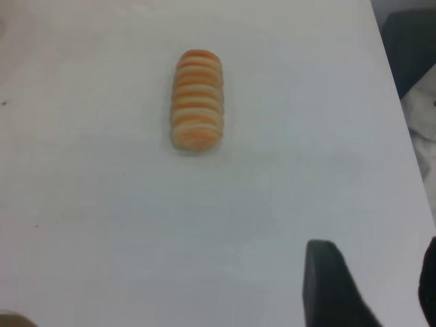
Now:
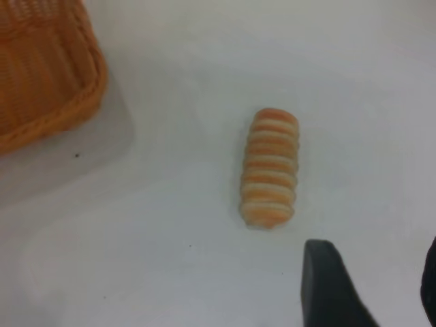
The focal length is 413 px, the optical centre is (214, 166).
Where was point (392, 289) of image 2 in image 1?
[318, 197]
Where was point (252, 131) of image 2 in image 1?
[178, 68]
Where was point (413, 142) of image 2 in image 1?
[325, 79]
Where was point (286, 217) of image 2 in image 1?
[216, 138]
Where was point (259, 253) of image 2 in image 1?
[194, 176]
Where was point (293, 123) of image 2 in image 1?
[216, 61]
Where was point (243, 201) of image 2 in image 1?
[173, 127]
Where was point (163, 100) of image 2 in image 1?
[91, 52]
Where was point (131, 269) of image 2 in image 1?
[64, 198]
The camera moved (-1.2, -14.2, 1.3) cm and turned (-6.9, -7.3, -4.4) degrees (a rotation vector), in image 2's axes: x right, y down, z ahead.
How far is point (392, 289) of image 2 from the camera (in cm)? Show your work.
In image 1: (318, 197)
Lens distortion: small
Without the rotation = (318, 197) rotated by (6.9, 7.3, 4.4) degrees = (375, 158)
Disparity in y = 158 - 289 = -131 px
Pixels from centre = 158 - 166 = -8 px
Depth = (focal length * move down - pixels from centre * move ahead) / disparity = (413 * (-14.2) - (-8) * 1.3) / (-131) = (-5864.6 - (-10.4)) / (-131) = -5854.2 / (-131) = 44.7 cm
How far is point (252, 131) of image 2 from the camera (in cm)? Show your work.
In image 1: (178, 68)
Lens distortion: small
Without the rotation = (178, 68) rotated by (6.9, 7.3, 4.4) degrees = (240, 13)
Disparity in y = 13 - 131 = -118 px
Pixels from centre = 13 - 166 = -153 px
Depth = (focal length * move down - pixels from centre * move ahead) / disparity = (413 * (-14.2) - (-153) * 1.3) / (-118) = (-5864.6 - (-198.9)) / (-118) = -5665.7 / (-118) = 48.0 cm
